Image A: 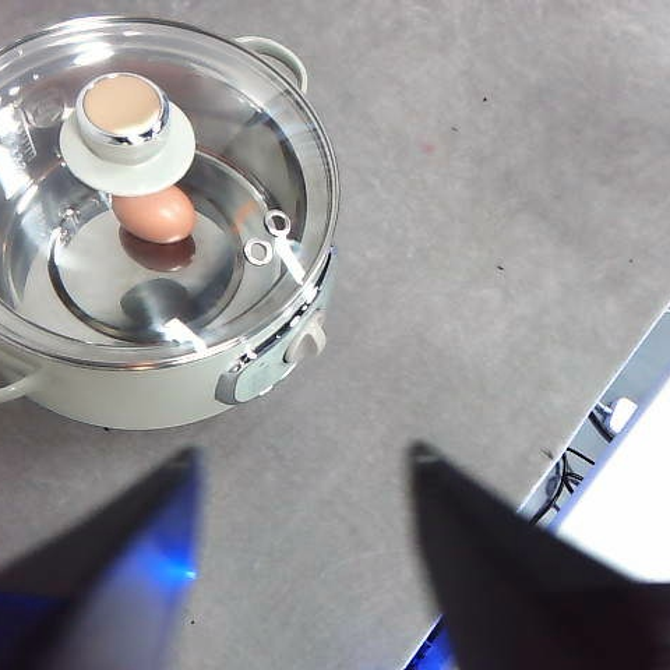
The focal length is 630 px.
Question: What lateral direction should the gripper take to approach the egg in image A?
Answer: left

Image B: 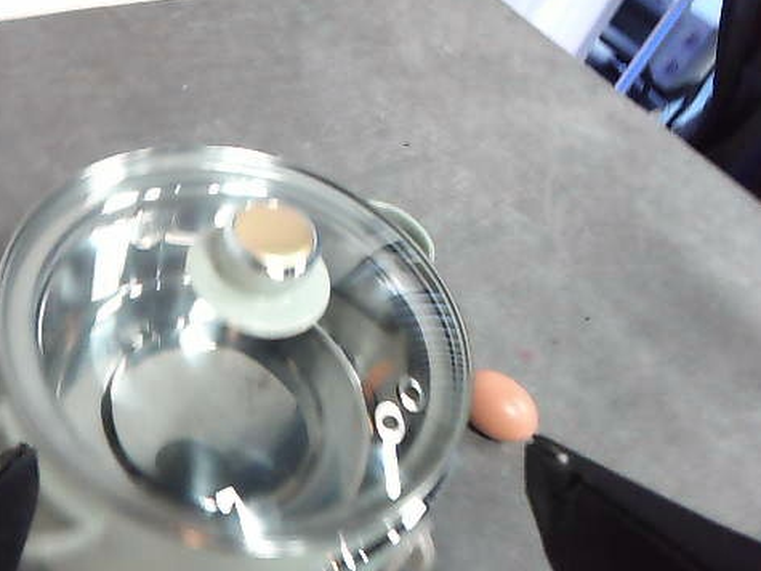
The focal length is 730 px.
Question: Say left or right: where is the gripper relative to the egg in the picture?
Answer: left

